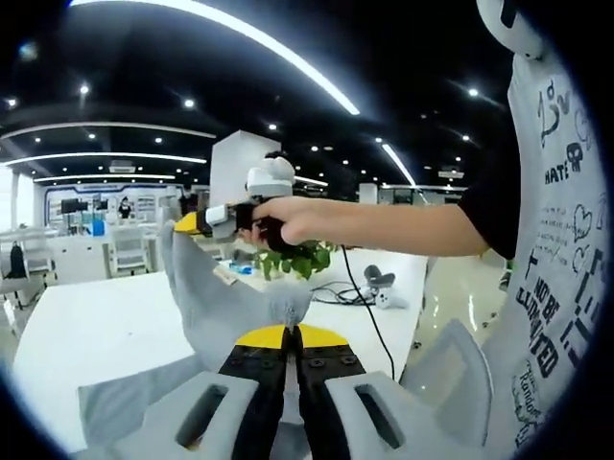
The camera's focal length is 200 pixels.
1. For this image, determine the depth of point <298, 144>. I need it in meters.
4.534 meters
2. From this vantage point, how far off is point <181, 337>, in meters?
0.436 meters
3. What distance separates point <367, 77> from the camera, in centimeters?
229.5 centimeters
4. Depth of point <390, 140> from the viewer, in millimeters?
4136 millimeters
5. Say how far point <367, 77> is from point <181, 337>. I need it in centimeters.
350.3 centimeters
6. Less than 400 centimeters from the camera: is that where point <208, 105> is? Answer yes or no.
yes
